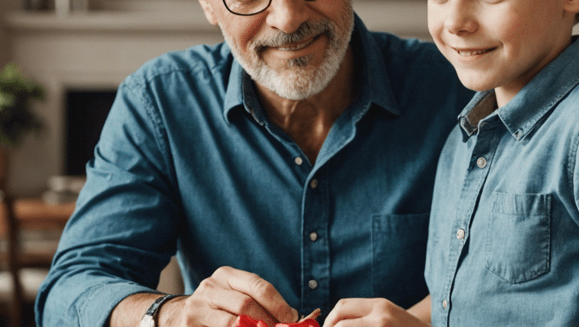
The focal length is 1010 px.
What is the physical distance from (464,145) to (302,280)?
367 millimetres

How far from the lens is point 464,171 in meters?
1.21

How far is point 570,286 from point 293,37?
553mm

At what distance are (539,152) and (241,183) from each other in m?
0.55

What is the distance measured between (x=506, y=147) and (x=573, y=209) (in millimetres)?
135

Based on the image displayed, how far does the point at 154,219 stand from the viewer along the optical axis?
4.77 feet

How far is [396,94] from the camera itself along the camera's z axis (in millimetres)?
1569

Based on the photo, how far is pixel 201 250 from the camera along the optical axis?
1529mm

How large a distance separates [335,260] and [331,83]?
27 centimetres

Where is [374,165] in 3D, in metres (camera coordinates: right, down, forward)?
(0.13, 0.00, 1.50)

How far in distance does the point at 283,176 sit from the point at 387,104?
0.63 feet

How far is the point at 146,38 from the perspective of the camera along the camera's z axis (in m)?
5.90

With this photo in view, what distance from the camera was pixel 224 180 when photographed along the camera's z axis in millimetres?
1513

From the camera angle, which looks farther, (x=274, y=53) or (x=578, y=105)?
(x=274, y=53)

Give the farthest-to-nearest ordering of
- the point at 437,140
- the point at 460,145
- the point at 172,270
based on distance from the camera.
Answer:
the point at 172,270
the point at 437,140
the point at 460,145

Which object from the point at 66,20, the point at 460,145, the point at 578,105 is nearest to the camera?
the point at 578,105

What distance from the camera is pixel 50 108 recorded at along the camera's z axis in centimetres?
596

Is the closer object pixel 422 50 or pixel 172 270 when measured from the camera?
pixel 422 50

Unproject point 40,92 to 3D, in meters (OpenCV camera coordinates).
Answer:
(-1.18, -0.34, 4.86)

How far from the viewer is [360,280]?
58.3 inches

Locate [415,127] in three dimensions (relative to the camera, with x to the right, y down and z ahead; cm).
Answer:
(19, -5, 154)

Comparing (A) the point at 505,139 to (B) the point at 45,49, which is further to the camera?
(B) the point at 45,49

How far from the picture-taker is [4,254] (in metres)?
3.94
